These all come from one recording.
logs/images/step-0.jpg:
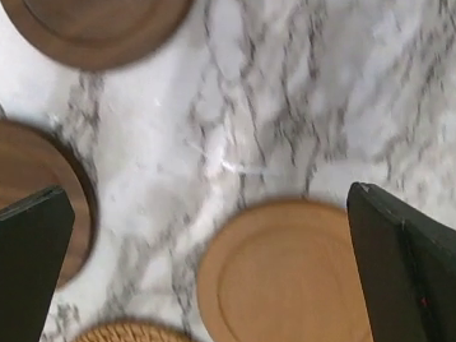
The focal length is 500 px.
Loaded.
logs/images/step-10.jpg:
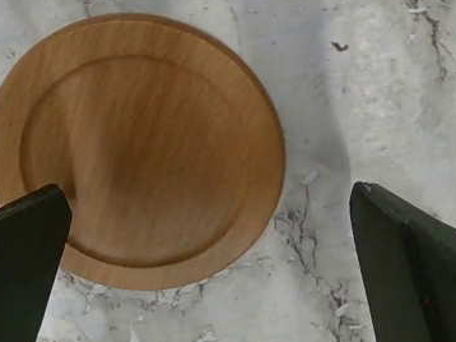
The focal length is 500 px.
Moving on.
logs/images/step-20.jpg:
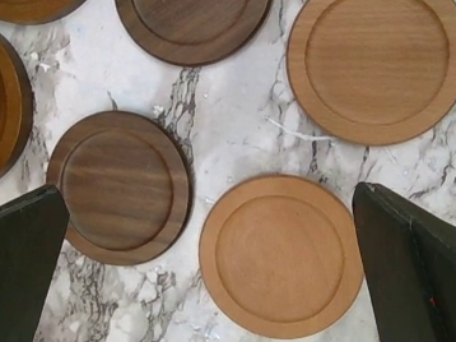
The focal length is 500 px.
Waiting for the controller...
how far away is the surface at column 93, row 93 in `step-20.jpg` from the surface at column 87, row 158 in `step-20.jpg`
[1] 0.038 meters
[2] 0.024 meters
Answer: [1] 0.038 meters
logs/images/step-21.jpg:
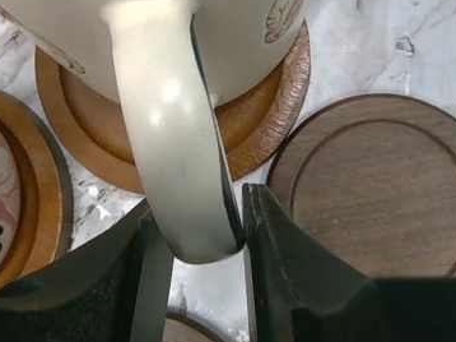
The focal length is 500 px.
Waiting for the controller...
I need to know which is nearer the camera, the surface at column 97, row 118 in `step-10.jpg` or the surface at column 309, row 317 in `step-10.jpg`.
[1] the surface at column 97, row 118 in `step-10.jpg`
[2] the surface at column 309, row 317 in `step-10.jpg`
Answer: [1] the surface at column 97, row 118 in `step-10.jpg`
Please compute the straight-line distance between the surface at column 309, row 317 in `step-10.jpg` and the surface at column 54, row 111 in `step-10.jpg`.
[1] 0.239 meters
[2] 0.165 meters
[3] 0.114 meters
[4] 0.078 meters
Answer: [3] 0.114 meters
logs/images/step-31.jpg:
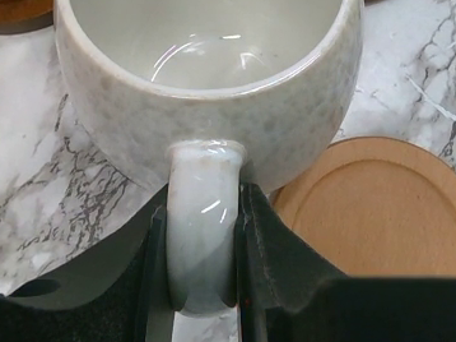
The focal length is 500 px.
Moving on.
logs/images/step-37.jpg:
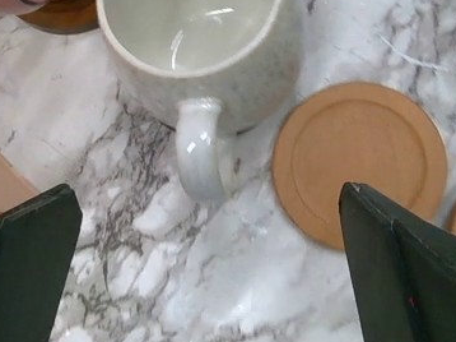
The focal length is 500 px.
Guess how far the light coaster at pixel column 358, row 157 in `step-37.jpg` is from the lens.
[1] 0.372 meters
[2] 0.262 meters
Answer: [2] 0.262 meters
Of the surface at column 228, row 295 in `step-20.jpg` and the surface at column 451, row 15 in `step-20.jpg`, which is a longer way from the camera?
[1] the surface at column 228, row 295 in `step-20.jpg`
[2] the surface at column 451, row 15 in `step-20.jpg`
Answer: [1] the surface at column 228, row 295 in `step-20.jpg`
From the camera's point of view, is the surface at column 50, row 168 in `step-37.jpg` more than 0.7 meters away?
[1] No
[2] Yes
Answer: [1] No
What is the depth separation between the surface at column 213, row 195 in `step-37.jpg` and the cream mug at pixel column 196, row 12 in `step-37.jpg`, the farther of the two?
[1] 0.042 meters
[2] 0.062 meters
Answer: [2] 0.062 meters
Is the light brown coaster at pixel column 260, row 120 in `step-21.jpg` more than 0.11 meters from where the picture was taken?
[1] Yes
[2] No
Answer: [1] Yes
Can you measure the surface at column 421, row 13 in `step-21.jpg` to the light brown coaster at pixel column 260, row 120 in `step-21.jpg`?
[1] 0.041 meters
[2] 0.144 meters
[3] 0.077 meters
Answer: [3] 0.077 meters
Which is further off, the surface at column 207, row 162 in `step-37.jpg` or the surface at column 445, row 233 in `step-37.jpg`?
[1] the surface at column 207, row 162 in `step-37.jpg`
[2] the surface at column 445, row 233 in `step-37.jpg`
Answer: [1] the surface at column 207, row 162 in `step-37.jpg`
